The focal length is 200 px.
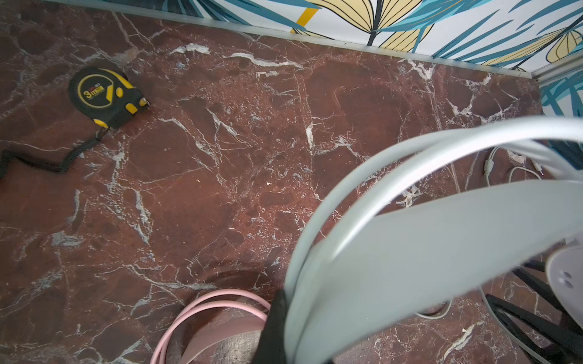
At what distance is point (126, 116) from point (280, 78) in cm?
22.5

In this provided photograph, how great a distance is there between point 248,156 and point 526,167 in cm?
64.4

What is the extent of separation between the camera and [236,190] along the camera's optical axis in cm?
30.6

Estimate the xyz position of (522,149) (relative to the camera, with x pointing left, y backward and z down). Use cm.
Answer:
(-7.5, -6.6, -1.0)

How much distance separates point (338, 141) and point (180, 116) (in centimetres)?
25.1

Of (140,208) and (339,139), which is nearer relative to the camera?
(140,208)

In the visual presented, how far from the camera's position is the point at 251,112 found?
324mm

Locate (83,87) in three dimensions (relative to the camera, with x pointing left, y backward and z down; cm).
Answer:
(24.3, -23.8, -10.3)

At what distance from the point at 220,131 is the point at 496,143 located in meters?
0.307

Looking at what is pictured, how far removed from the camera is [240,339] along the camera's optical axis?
0.287 metres

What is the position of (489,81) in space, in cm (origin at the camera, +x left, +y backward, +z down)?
(-46.7, -48.0, -22.1)

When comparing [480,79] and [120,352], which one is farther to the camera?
[480,79]

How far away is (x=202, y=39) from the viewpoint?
12.47 inches

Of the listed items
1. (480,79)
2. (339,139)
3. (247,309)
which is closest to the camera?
(247,309)

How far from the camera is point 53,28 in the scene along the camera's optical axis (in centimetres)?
26.8

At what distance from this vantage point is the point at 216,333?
24.3 centimetres

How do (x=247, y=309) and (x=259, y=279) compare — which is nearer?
(x=247, y=309)

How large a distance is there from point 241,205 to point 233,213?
16 mm

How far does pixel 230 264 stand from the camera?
0.293m

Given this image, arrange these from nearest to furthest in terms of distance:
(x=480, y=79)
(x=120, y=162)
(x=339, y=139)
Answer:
1. (x=120, y=162)
2. (x=339, y=139)
3. (x=480, y=79)

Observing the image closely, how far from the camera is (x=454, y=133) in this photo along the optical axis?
0.198 ft

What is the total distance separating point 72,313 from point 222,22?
16.98 inches

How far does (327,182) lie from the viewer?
34.5cm
